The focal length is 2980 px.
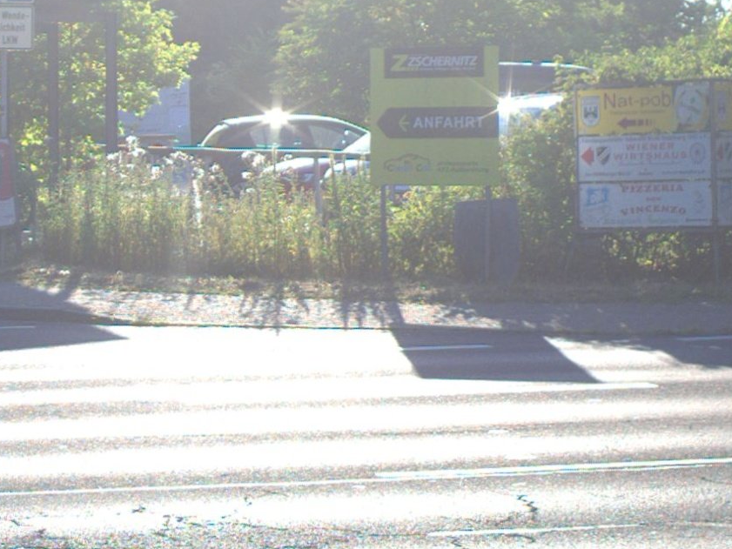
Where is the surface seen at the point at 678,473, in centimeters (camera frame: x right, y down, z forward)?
(154, 98, 1491)

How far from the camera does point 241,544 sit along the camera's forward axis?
489 inches

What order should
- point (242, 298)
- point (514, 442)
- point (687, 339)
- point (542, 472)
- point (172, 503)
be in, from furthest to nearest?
point (242, 298)
point (687, 339)
point (514, 442)
point (542, 472)
point (172, 503)

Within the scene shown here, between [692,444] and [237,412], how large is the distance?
2985 millimetres

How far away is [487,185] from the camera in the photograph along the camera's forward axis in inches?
1065

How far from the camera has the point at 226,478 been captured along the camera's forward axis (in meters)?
14.5

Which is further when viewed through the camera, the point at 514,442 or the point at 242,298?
the point at 242,298

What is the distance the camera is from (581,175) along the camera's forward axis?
27669mm

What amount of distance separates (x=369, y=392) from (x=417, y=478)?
185 inches

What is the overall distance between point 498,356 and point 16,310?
5.24 meters

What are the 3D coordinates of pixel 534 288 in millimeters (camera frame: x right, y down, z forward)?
(1507, 124, 26816)

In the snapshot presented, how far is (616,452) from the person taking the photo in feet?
51.5

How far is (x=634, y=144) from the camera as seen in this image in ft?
88.8

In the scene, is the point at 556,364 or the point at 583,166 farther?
the point at 583,166

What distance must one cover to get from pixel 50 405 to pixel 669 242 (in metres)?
9.73

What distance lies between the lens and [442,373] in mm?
20677

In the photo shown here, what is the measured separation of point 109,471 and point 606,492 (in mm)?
2565

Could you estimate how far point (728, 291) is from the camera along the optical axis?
26958 millimetres

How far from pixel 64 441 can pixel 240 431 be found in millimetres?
1092

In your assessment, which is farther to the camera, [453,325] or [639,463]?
[453,325]

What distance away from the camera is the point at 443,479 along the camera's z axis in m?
14.5

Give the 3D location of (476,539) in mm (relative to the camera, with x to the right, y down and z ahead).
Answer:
(457, 1097, 12503)

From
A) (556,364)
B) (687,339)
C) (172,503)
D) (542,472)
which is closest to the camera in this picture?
(172,503)
